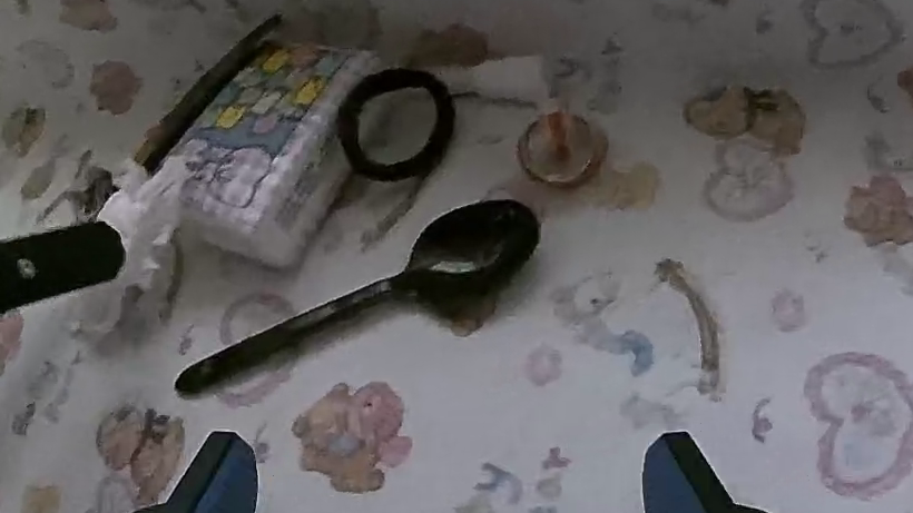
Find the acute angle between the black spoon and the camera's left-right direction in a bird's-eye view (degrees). 12
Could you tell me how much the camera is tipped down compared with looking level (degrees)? 55
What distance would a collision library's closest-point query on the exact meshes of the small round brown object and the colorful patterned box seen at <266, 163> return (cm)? 4.8
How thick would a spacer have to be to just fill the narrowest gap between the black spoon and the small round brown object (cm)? 1.6
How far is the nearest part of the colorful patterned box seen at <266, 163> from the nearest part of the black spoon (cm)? 1.5
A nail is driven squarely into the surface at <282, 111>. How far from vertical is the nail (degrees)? 2
